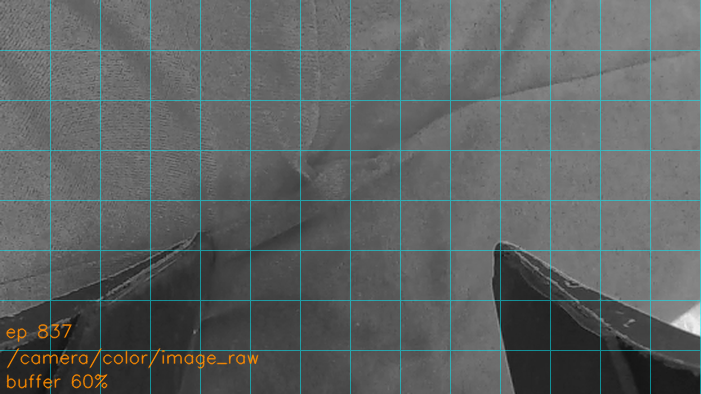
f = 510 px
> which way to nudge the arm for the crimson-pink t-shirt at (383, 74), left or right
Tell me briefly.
Right!
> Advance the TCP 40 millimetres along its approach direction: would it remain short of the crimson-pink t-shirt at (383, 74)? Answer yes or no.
yes
